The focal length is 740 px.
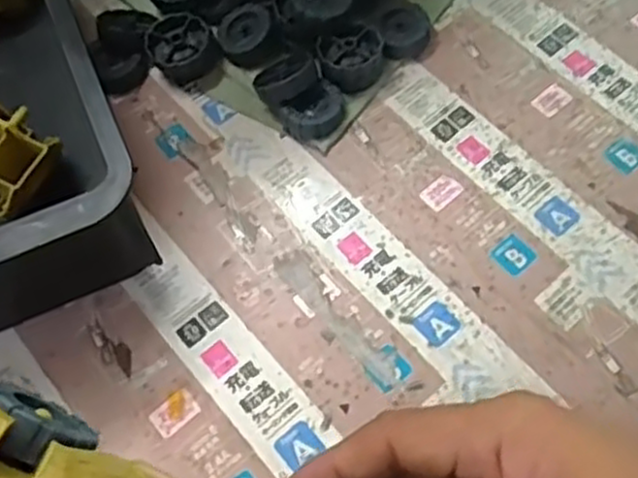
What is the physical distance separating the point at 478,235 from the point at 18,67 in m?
0.305

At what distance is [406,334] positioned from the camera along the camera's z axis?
39.6 cm

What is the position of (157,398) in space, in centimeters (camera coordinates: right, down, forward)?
(-8.3, 8.2, 39.0)

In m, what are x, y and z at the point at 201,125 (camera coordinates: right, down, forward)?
(-0.073, -0.070, 0.459)

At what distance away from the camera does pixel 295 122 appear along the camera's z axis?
440mm

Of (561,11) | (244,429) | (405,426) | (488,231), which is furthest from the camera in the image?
(561,11)

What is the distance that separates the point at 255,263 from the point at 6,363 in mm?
141

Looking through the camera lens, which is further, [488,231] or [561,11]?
[561,11]

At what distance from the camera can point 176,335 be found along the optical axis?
403 millimetres

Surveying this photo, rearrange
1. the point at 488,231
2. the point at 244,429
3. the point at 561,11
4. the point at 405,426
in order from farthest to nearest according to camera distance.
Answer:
the point at 561,11 → the point at 488,231 → the point at 244,429 → the point at 405,426

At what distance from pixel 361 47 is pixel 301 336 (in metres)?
0.180

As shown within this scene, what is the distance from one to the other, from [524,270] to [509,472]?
18.3cm

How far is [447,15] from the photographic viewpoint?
0.486 meters

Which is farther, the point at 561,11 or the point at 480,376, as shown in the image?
the point at 561,11

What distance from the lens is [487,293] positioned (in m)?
0.403

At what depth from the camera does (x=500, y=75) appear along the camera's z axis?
0.461m

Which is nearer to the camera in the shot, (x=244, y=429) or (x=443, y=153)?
(x=244, y=429)

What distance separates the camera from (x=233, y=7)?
1.609ft

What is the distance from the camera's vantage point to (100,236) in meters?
0.397

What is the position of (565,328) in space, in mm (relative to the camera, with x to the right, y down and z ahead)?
(130, 47, 391)

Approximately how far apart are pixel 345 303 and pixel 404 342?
38 mm

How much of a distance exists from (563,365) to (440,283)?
76mm

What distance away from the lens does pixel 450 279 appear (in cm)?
40.7
